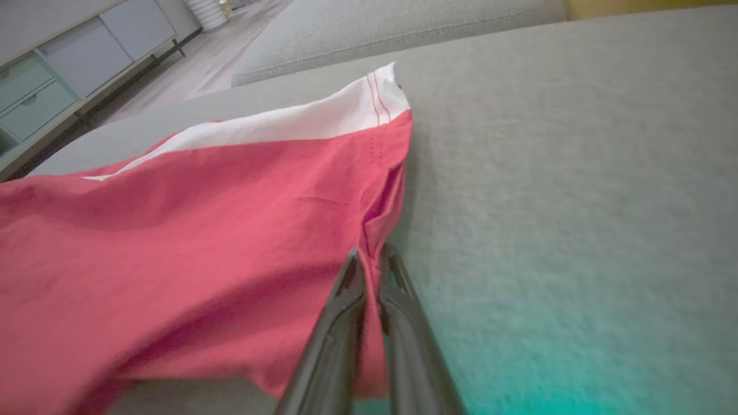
Looking at this photo, what's the depth of pixel <526, 113>? -> 13.7 cm.
How much is the distance from pixel <350, 155> to the red cloth at <190, 231>? -> 9.1 cm.
how far away is pixel <650, 217> from pixel <240, 304> -> 14.4 cm.
